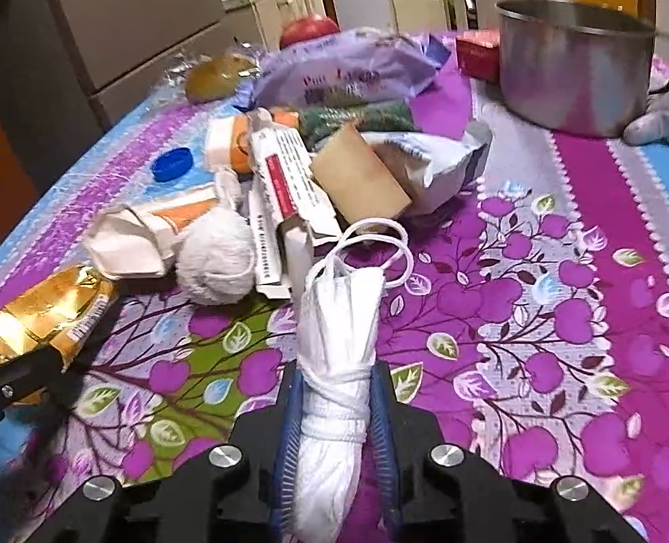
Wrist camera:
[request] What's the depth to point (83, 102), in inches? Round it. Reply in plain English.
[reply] Measured from the camera, point (83, 102) is 27 inches away.
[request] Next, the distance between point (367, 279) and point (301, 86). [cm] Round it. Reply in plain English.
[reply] The distance separating point (367, 279) and point (301, 86) is roughly 27 centimetres.
